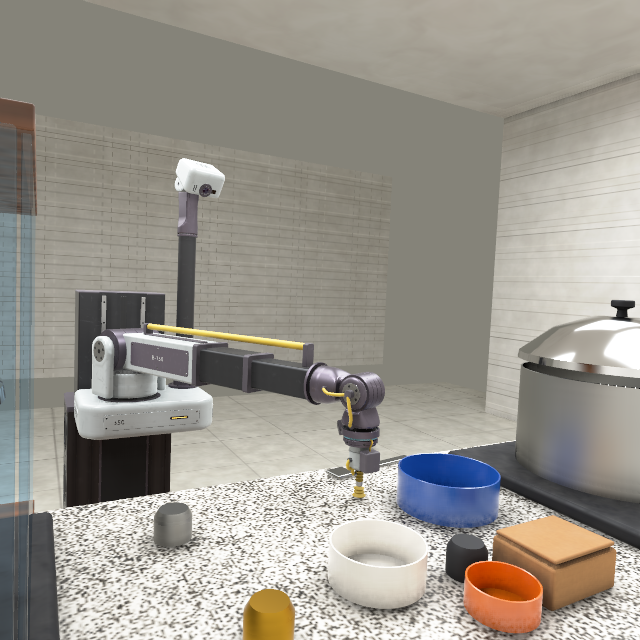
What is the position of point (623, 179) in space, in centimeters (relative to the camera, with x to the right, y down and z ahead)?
(257.4, -119.2, 435.7)

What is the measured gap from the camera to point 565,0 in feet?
10.722

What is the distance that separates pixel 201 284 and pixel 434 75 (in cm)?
429.1

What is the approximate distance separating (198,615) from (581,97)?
5.378 m

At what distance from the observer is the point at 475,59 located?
4142 mm

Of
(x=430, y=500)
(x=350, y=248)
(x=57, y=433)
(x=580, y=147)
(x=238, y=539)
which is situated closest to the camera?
(x=238, y=539)

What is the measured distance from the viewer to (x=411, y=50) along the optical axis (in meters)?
4.035

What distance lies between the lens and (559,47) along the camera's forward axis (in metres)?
3.883

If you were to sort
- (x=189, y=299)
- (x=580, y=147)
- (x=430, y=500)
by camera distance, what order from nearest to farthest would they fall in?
(x=430, y=500) < (x=189, y=299) < (x=580, y=147)

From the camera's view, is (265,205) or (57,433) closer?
(57,433)

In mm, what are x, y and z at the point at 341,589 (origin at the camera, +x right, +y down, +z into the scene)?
(27, 337, 643)

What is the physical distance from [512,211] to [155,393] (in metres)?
4.857

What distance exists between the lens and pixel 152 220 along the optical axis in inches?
275.65

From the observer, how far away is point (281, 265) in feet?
26.144

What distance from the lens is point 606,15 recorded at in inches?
134.63

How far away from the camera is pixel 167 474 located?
5.293 feet

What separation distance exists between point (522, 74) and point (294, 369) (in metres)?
4.404

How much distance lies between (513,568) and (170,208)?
23.273 feet

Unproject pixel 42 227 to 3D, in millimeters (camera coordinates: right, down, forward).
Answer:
(-3447, -1149, 6382)

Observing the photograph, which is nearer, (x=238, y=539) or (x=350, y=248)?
(x=238, y=539)

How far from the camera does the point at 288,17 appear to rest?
11.880 feet

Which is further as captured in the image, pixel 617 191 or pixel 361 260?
pixel 361 260

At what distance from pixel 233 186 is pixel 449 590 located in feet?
24.132
